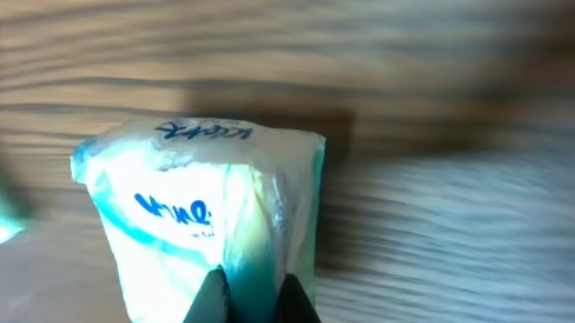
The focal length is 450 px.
Question: In this picture, how far from the camera is the spot at pixel (x=15, y=265)? (in metres)
Answer: 0.22 metres.

Question: how far is it the spot at pixel (x=212, y=202) to the spot at pixel (x=455, y=47)
(in metres)
Answer: 0.06 metres.

Question: So how far away from us is the spot at pixel (x=536, y=102) in this picture? (in metres)
Answer: 0.09 metres.

